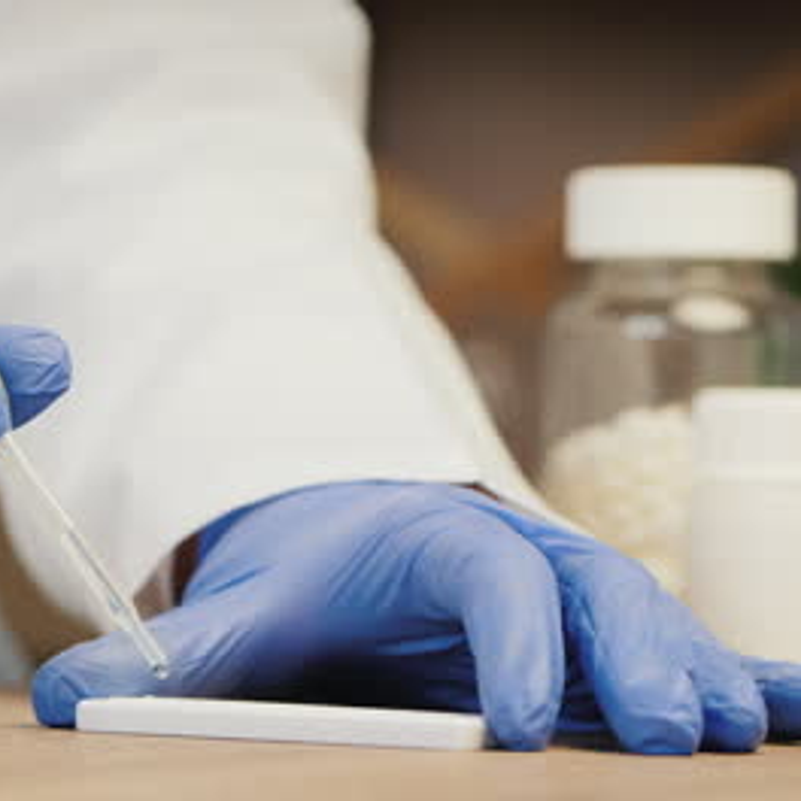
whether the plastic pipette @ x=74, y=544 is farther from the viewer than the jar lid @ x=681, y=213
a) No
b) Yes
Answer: a
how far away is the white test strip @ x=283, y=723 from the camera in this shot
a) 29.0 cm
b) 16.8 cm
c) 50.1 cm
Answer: c
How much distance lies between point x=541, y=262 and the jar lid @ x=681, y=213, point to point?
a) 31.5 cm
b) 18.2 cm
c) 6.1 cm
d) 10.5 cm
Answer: b
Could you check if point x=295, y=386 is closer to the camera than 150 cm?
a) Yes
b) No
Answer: a
